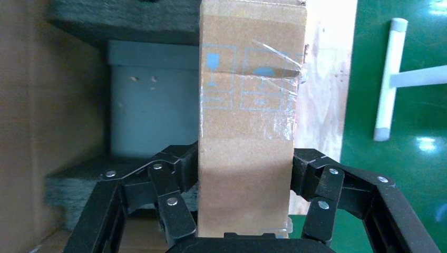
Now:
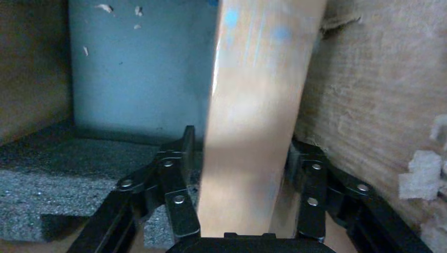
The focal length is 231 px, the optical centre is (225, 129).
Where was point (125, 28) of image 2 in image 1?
[146, 90]
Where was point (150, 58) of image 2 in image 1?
[162, 107]
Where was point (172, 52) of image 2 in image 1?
[176, 102]
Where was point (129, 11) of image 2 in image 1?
[148, 79]
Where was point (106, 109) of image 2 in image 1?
[133, 143]
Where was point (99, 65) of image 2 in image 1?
[129, 114]
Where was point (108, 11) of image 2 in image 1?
[135, 80]
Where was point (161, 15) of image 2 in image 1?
[168, 80]
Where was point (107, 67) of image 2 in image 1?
[134, 115]
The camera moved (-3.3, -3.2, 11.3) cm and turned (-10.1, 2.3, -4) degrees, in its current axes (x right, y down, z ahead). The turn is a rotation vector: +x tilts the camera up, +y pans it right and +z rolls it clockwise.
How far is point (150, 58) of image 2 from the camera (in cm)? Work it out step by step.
Same point in image 1: (162, 107)
Lens distortion: small
Without the rotation = (162, 107) rotated by (10.1, -2.3, 4) degrees = (153, 59)
Parallax in x = 153 − 150 = 3 px, too small to triangulate
Depth by eye ≈ 24.8 cm
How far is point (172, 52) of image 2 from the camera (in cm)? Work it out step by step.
Same point in image 1: (176, 102)
Lens distortion: small
Without the rotation = (176, 102) rotated by (10.1, -2.3, 4) degrees = (168, 55)
Parallax in x = 168 − 172 = -4 px, too small to triangulate
Depth by eye ≈ 24.7 cm
